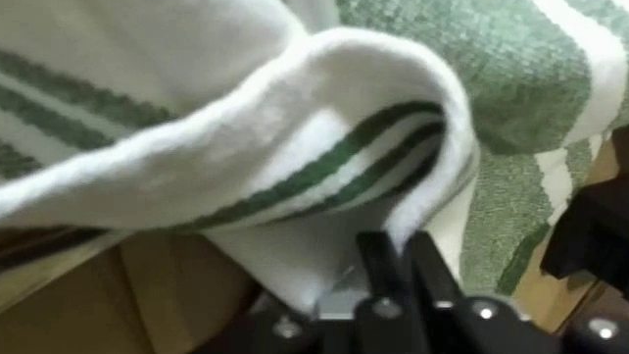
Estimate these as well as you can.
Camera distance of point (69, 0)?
104 mm

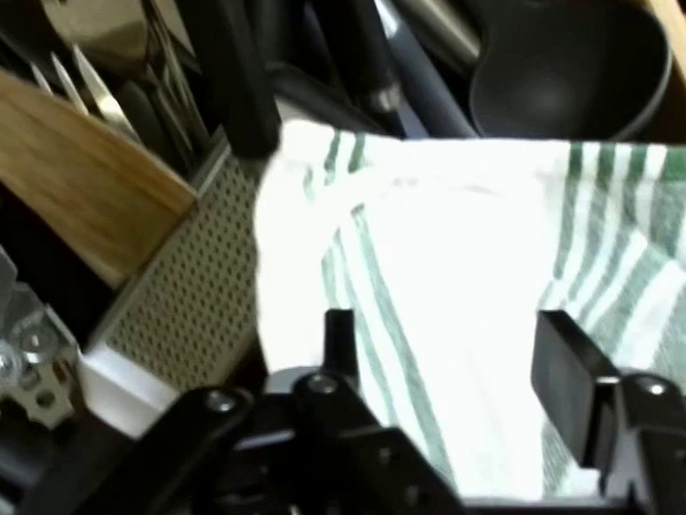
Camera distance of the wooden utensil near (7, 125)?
253 mm

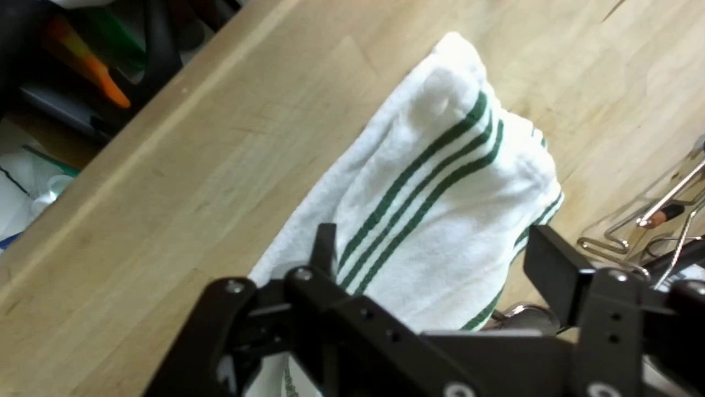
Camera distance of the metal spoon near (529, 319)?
318 mm

